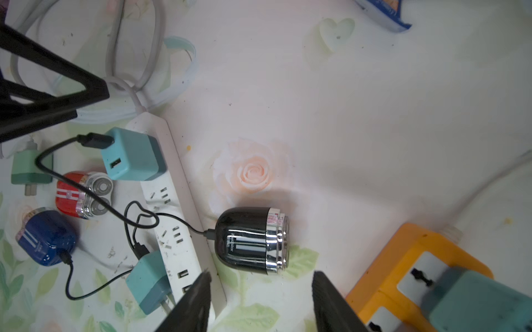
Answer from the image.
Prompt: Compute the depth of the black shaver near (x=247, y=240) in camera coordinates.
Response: 167 millimetres.

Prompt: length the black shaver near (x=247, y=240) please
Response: Roughly 75 millimetres at its longest.

